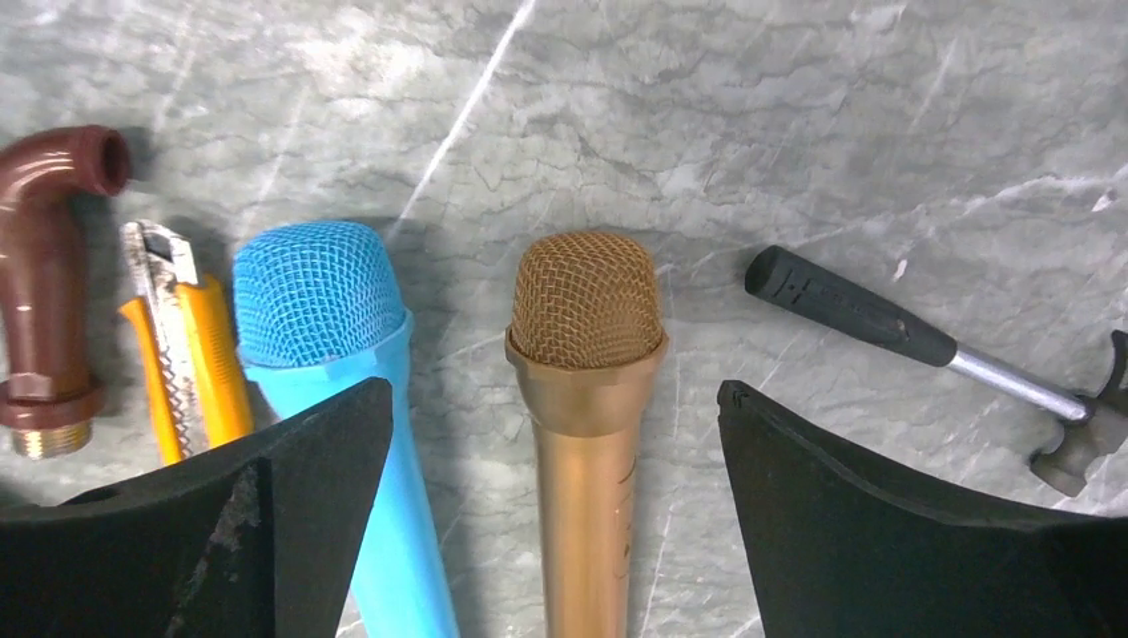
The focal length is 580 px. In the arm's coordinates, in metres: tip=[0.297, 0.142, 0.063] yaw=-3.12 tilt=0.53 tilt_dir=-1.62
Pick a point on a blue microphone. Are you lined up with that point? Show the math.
Blue microphone: at (322, 318)
Spot straight below the gripper: (552, 369)
Offset right in the picture ~ -0.062 m
Offset up in the picture ~ 0.016 m
Picture right, in the arm's axes = (cos(yaw), sin(yaw)) = (cos(-3.12), sin(-3.12)) = (-1.000, -0.022)
Picture up, in the arm's axes = (-sin(yaw), cos(yaw)) = (0.022, -1.000)
Move = offset right * picture right + offset up * picture up = -0.062 * (-1.000, -0.022) + 0.016 * (0.022, -1.000) = (0.062, -0.015) m
Target = tip + move = (0.297, 0.142) + (0.062, -0.015) = (0.359, 0.127) m
Length of the move = sqrt(0.062**2 + (-0.015)**2) = 0.064 m
Lined up (within 0.02 m)? 0.064 >= 0.02, so no
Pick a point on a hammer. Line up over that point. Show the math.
Hammer: at (789, 282)
Spot straight below the gripper: (552, 369)
Offset right in the picture ~ 0.078 m
Offset up in the picture ~ 0.014 m
Picture right, in the arm's axes = (cos(yaw), sin(yaw)) = (cos(-3.12), sin(-3.12)) = (-1.000, -0.022)
Picture up, in the arm's axes = (-sin(yaw), cos(yaw)) = (0.022, -1.000)
Move = offset right * picture right + offset up * picture up = 0.078 * (-1.000, -0.022) + 0.014 * (0.022, -1.000) = (-0.078, -0.016) m
Target = tip + move = (0.297, 0.142) + (-0.078, -0.016) = (0.219, 0.126) m
Length of the move = sqrt((-0.078)**2 + (-0.016)**2) = 0.080 m
Already lined up (within 0.02 m)? 0.080 >= 0.02, so no
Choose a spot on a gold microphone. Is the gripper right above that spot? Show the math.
Gold microphone: at (585, 335)
Spot straight below the gripper: (552, 369)
Offset right in the picture ~ 0.009 m
Offset up in the picture ~ 0.010 m
Picture right, in the arm's axes = (cos(yaw), sin(yaw)) = (cos(-3.12), sin(-3.12)) = (-1.000, -0.022)
Picture up, in the arm's axes = (-sin(yaw), cos(yaw)) = (0.022, -1.000)
Move = offset right * picture right + offset up * picture up = 0.009 * (-1.000, -0.022) + 0.010 * (0.022, -1.000) = (-0.009, -0.010) m
Target = tip + move = (0.297, 0.142) + (-0.009, -0.010) = (0.288, 0.132) m
Length of the move = sqrt((-0.009)**2 + (-0.010)**2) = 0.013 m
Lined up (within 0.02 m)? 0.013 < 0.02, so yes
